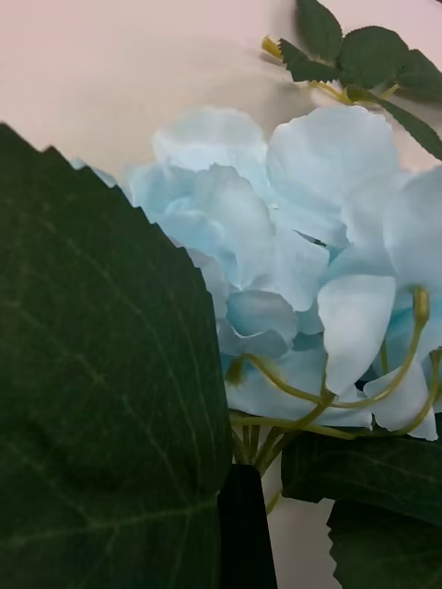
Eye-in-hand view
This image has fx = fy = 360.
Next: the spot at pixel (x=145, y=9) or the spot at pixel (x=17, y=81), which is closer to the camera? the spot at pixel (x=17, y=81)
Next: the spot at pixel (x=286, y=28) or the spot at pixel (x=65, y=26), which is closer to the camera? the spot at pixel (x=65, y=26)
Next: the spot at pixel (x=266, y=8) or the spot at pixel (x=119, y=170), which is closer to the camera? the spot at pixel (x=119, y=170)
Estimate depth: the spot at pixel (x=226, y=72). 15.8 cm
